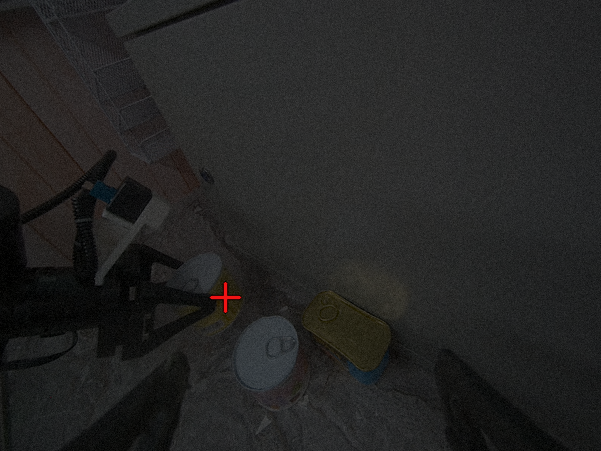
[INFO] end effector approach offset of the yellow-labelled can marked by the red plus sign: 16.9 centimeters
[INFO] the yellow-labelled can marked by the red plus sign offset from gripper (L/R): left by 9.6 centimeters
